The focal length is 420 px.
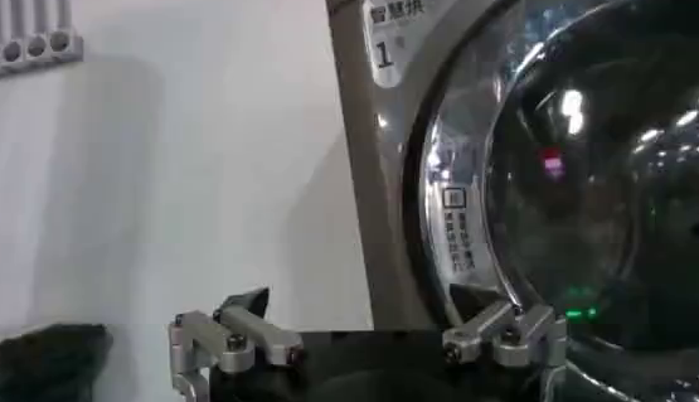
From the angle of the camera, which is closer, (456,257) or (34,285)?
(456,257)

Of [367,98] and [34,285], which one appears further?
[34,285]

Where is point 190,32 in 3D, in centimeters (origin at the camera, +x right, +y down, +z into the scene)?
(-53.6, -57.0, 138.7)

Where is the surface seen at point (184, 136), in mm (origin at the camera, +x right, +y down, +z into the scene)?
(-543, -211, 1357)

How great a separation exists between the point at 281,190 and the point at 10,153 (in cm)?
100.4

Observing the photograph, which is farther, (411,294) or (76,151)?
(76,151)

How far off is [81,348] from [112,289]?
196mm

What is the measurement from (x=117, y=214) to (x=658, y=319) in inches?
56.39

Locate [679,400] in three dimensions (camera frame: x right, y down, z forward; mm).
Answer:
(328, 198, 416)

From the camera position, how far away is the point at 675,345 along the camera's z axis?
1.471 feet

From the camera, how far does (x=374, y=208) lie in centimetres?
51.3

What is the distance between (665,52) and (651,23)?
3.8 cm

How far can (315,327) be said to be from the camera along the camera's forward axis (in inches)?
49.13

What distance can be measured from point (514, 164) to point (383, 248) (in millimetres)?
182

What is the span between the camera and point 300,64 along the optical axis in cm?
132.5

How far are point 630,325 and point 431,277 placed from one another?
23.1 centimetres

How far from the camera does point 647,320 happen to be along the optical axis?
1.503ft

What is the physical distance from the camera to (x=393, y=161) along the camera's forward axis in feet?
1.651

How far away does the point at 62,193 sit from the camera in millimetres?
1398

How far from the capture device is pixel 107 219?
136.5 centimetres

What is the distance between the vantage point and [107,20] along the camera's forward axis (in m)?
1.437
